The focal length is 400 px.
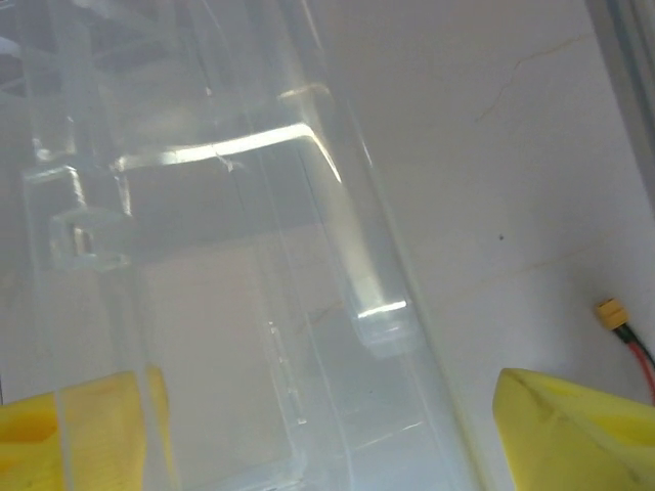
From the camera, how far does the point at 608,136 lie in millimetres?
298

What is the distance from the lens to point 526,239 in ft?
0.93

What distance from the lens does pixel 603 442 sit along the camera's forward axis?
6.1cm

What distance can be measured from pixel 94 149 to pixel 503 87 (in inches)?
12.91

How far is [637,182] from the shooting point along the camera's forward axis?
0.947ft

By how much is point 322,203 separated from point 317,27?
0.16 m

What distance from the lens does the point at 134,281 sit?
0.29 m

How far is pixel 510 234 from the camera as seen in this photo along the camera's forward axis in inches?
11.23

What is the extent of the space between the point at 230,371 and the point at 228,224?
0.10 meters

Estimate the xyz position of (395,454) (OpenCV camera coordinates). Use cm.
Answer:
(4.5, 13.4, 25.6)

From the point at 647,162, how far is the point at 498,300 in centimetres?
16.2

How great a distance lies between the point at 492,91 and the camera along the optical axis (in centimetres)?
31.3

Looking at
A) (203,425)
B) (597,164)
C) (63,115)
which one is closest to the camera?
(203,425)

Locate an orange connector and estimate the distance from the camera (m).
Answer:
[611, 312], 0.262 m

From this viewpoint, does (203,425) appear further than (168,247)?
No

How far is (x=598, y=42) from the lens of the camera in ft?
1.07

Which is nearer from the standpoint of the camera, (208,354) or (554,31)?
(208,354)

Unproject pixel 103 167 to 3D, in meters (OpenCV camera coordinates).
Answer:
(-0.175, -0.062, 0.315)
